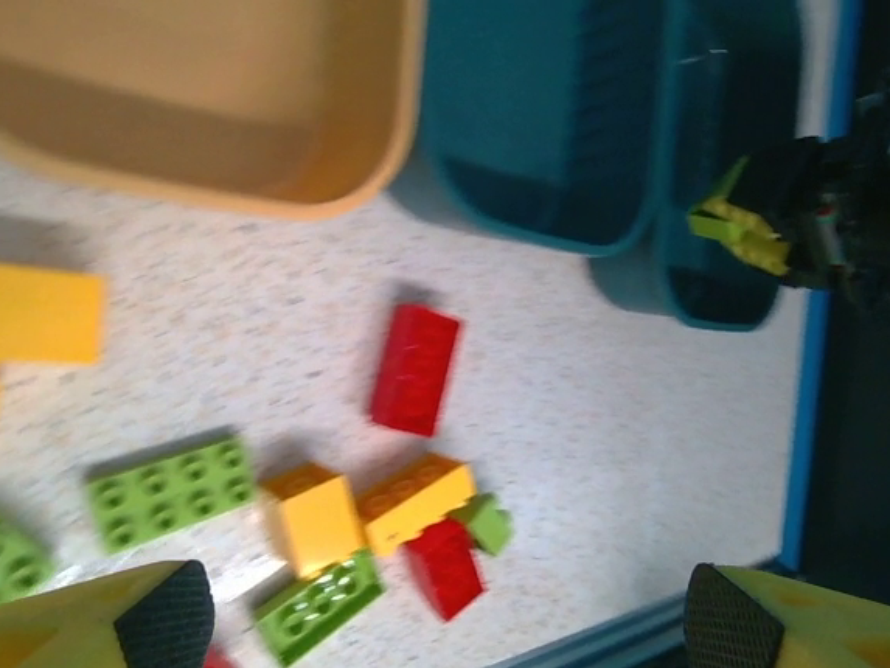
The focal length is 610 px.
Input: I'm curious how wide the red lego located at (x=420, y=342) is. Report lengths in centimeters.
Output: 3 centimeters.
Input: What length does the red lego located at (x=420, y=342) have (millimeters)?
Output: 62 millimeters.
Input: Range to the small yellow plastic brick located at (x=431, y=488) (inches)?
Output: 12 inches.
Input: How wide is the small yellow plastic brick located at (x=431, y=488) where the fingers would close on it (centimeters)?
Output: 3 centimeters.
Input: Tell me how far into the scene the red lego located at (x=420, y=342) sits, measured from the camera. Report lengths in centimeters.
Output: 31 centimeters.
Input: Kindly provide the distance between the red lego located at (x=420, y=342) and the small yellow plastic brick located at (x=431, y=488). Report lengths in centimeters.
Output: 7 centimeters.
